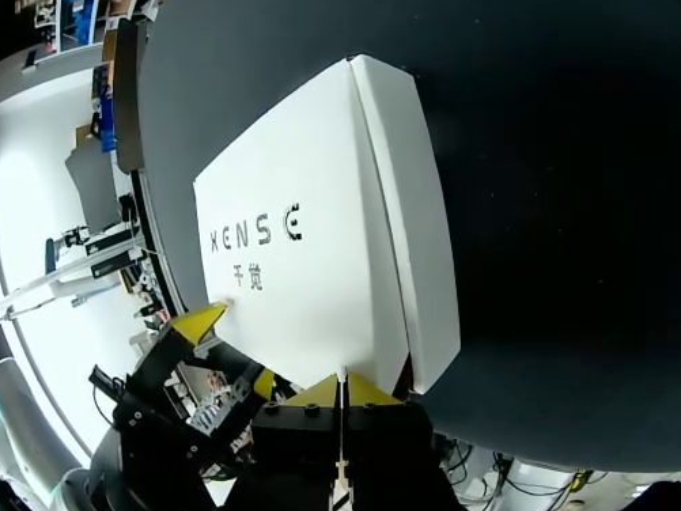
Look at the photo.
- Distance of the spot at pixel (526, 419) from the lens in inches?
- It's 4.3 inches away.
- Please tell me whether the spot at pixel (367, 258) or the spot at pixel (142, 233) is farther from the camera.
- I'd go with the spot at pixel (142, 233).
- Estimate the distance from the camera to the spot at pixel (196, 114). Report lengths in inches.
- The spot at pixel (196, 114) sits about 11.2 inches away.
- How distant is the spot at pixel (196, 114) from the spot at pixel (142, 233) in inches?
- I get 43.6 inches.
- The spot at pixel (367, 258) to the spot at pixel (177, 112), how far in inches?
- roughly 16.1 inches
